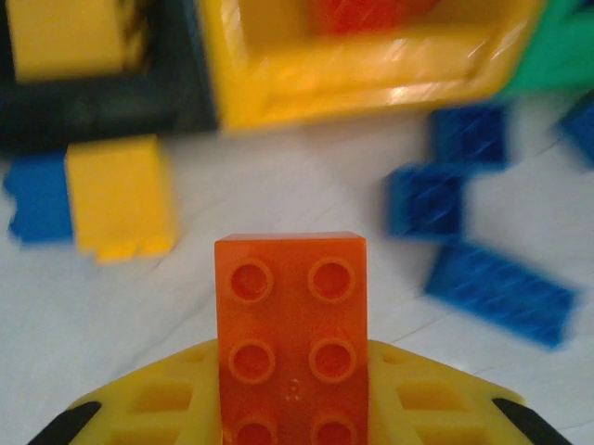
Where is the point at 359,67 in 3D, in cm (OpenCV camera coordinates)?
(2.6, -5.9, 13.7)

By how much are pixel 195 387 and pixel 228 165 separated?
4.73 inches

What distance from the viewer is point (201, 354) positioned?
8.2 cm

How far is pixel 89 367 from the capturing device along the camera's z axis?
0.526ft

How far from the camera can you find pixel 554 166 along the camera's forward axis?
7.50 inches

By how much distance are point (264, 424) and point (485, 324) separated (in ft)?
0.494

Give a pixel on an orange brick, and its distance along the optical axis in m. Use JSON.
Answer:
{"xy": [292, 297], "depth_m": 0.073}

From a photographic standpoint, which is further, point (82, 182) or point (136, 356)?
point (136, 356)

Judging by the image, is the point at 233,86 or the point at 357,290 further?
the point at 233,86

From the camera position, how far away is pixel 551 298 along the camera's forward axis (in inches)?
6.50

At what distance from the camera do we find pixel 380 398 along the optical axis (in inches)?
2.48

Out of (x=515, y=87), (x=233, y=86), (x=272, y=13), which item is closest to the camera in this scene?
(x=233, y=86)

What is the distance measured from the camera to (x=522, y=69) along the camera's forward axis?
0.147 meters

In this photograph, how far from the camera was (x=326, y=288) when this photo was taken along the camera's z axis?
74mm

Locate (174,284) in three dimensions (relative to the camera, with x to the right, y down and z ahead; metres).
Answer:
(-0.054, 0.028, 0.166)

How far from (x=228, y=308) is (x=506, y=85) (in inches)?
5.93

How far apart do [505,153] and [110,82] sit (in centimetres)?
16.6

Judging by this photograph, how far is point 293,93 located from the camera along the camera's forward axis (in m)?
0.137
